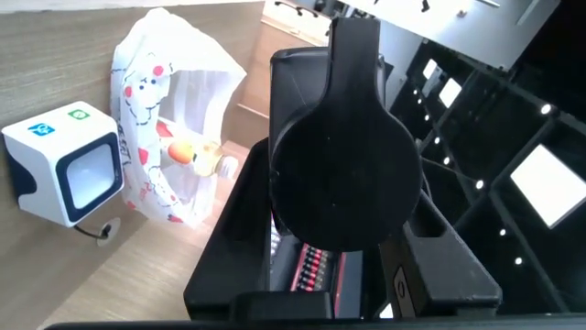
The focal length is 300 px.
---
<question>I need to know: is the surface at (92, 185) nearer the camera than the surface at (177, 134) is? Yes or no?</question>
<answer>yes</answer>
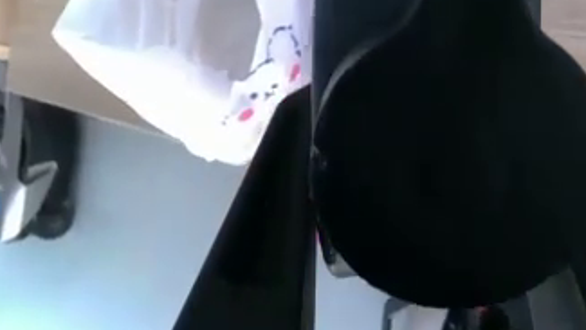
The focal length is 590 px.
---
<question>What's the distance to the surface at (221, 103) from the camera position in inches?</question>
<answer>19.9</answer>
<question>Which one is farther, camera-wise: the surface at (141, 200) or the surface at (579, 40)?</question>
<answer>surface at (141, 200)</answer>
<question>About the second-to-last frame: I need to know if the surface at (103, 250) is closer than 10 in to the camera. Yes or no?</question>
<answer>no</answer>
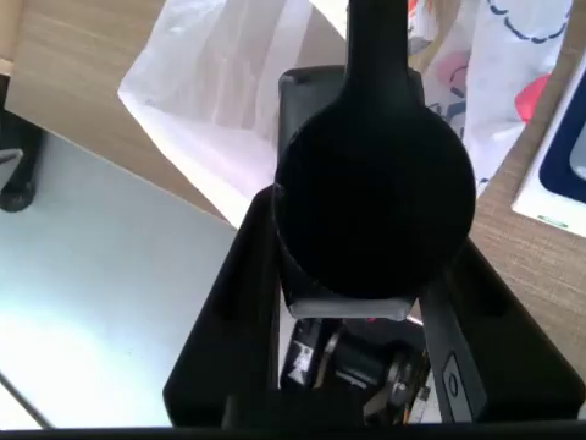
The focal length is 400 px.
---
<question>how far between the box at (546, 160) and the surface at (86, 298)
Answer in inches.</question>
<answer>67.7</answer>
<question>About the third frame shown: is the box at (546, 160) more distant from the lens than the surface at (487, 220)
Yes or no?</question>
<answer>no</answer>
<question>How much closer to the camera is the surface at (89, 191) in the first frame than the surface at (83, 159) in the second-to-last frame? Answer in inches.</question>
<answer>72.7</answer>
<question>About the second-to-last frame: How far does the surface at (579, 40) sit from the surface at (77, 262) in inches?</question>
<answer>82.9</answer>
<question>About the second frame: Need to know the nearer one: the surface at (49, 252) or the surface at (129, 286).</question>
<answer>surface at (129, 286)</answer>
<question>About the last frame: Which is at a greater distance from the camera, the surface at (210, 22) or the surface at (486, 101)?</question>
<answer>surface at (210, 22)</answer>
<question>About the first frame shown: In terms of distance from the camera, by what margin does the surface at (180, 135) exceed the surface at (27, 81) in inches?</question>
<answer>8.0</answer>
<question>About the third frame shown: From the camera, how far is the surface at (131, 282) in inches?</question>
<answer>58.7</answer>
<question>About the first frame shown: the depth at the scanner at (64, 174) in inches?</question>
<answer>11.9</answer>
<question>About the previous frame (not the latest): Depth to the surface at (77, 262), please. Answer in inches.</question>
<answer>85.9</answer>
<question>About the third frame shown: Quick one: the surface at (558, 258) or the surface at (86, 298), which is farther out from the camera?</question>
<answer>surface at (86, 298)</answer>
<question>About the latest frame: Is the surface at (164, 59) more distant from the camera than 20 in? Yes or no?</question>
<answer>no</answer>
